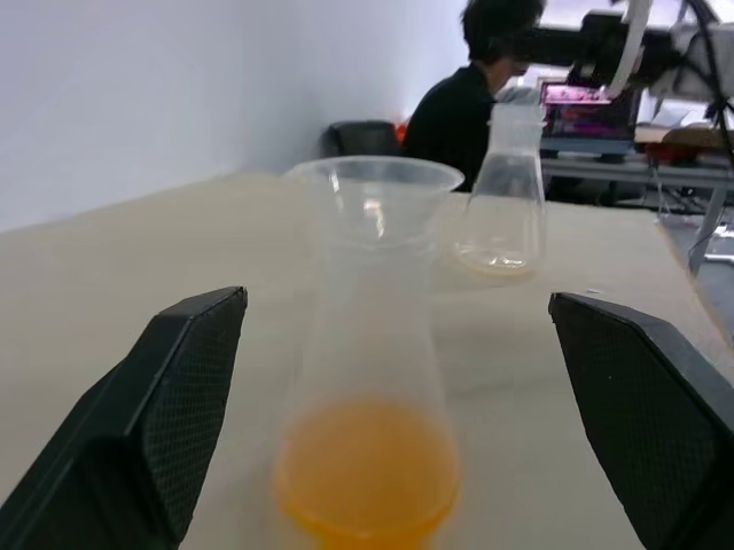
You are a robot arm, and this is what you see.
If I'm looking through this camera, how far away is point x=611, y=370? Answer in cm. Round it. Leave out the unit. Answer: 8
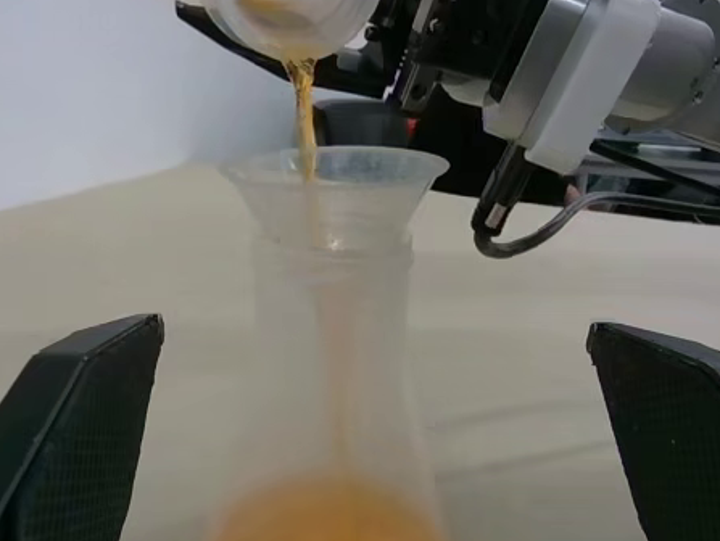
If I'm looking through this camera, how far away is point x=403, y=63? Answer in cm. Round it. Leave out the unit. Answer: 20
